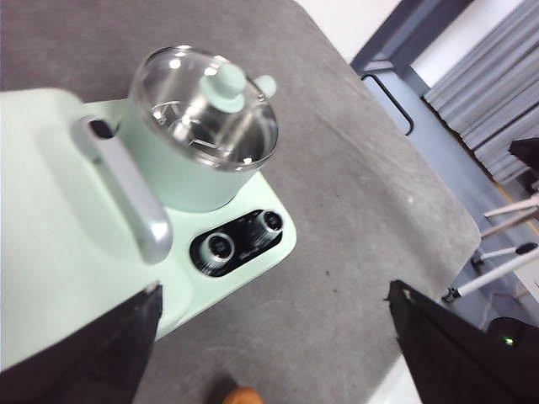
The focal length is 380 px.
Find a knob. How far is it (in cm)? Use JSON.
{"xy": [217, 246], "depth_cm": 39.1}
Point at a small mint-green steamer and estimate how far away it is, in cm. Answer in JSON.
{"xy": [199, 98], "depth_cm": 38.6}
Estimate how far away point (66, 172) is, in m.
0.33
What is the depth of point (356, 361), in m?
0.51
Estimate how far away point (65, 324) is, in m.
0.27
